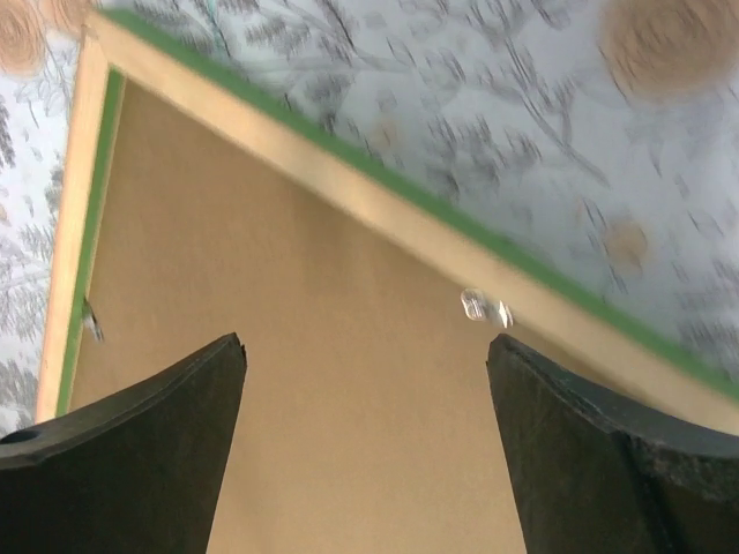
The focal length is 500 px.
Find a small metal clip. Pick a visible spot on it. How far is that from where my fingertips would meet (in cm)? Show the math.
Where the fingertips would meet: pixel (364, 344), depth: about 14.9 cm
Small metal clip: pixel (483, 311), depth: about 19.7 cm
Ahead = object depth - fingertip depth = 19.7 - 14.9 = 4.8 cm
Right of the fingertips: about 4.6 cm
Down from the fingertips: about -0.7 cm
Distance = sqrt(ahead^2 + right^2 + down^2) = sqrt(4.8^2 + 4.6^2 + (-0.7)^2) = 6.7 cm
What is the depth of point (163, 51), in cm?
18.8
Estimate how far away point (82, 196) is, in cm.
23.1
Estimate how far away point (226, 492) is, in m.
0.304
